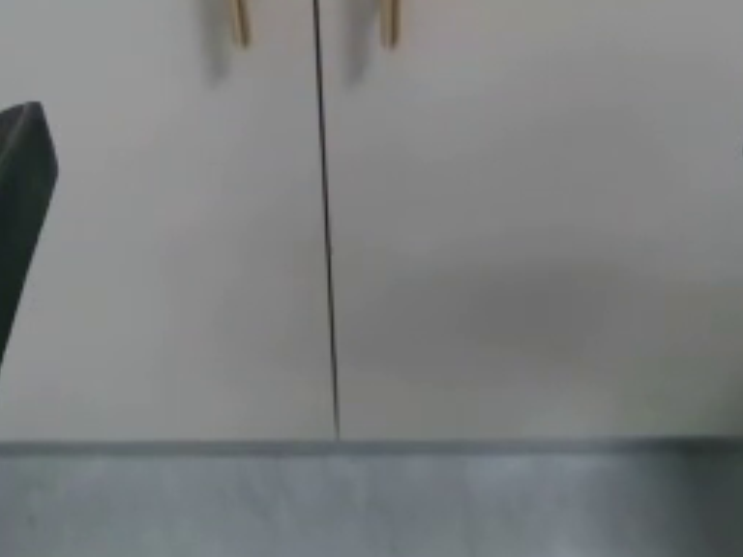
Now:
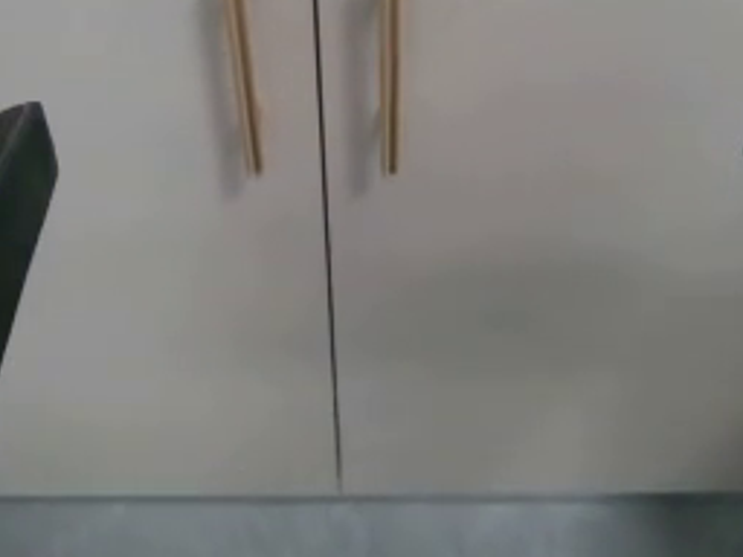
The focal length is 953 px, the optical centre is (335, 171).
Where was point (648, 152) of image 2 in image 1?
[675, 30]
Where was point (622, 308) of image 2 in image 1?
[643, 221]
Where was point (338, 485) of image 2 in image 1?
[335, 434]
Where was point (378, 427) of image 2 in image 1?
[379, 362]
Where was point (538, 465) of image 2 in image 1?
[550, 408]
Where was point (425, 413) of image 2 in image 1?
[429, 346]
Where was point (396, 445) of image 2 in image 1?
[397, 383]
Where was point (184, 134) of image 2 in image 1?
[164, 6]
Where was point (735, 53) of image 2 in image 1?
out of view
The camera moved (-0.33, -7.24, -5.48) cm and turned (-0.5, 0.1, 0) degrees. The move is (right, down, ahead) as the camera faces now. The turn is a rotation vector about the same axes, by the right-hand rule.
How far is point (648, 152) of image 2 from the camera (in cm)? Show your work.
In image 1: (675, 30)
Lens distortion: small
Without the rotation = (675, 30) rotated by (0.5, -0.1, 0) degrees = (674, 22)
Parallax in y = 22 - 152 = -130 px
Pixels from centre = 22 - 171 = -149 px
Depth = (focal length × move down - pixels from centre × move ahead) / parallax = (953 × (-7.24) - (-149) × (-5.48)) / (-130) = (-6899.72 - 816.52) / (-130) = -7716.24 / (-130) = 59.4 cm
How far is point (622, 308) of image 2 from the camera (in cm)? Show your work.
In image 1: (643, 221)
Lens distortion: small
Without the rotation = (643, 221) rotated by (0.5, -0.1, 0) degrees = (641, 213)
Parallax in y = 213 - 308 = -95 px
Pixels from centre = 213 - 171 = 42 px
Depth = (focal length × move down - pixels from centre × move ahead) / parallax = (953 × (-7.24) - 42 × (-5.48)) / (-95) = (-6899.72 - (-230.16)) / (-95) = -6669.56 / (-95) = 70.2 cm
